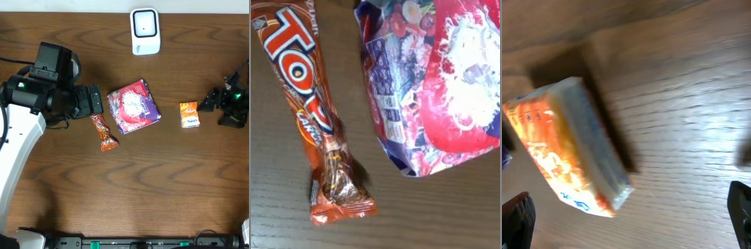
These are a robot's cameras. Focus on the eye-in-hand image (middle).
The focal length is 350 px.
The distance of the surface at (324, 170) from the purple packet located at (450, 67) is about 11 cm.
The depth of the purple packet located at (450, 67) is 24 cm.
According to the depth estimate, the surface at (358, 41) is 28 cm from the camera.
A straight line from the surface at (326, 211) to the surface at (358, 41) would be 13 cm long.
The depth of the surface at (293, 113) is 25 cm.
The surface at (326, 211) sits 27 cm from the camera.
